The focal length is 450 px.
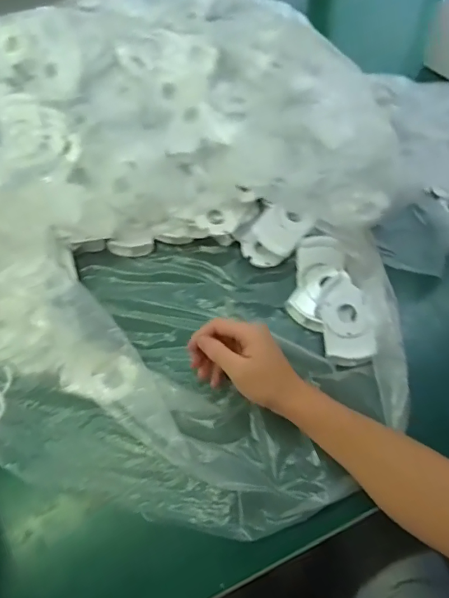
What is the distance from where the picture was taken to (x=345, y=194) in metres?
0.559

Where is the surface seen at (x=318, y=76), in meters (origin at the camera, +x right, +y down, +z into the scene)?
(0.117, -0.277, 0.557)

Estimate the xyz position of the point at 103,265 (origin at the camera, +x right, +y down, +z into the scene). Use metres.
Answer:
(-0.168, -0.046, 0.622)

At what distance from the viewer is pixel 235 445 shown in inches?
18.85

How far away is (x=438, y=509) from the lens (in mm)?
402

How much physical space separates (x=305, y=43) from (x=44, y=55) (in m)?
0.376

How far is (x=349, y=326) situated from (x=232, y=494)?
0.227 metres

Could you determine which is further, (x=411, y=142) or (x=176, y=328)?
(x=411, y=142)

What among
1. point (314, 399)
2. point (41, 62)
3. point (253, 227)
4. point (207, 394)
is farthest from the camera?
point (41, 62)

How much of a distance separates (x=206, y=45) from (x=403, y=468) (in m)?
0.577

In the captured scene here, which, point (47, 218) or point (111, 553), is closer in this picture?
point (111, 553)

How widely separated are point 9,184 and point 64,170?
3.24 inches

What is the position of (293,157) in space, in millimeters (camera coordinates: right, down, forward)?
(89, -183, 580)

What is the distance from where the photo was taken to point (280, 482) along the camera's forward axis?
447mm

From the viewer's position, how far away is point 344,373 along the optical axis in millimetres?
489

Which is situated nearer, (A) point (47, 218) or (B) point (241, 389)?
(B) point (241, 389)

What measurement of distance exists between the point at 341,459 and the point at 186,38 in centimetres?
56.4

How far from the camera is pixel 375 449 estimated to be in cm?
42.8

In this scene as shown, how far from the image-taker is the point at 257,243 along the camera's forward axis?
0.580m

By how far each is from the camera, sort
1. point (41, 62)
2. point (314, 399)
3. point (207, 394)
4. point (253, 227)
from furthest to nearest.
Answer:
point (41, 62) > point (253, 227) > point (207, 394) > point (314, 399)

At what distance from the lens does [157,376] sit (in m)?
0.512

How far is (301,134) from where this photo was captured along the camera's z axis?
57.1 centimetres

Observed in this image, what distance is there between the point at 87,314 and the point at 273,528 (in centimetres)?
31.2
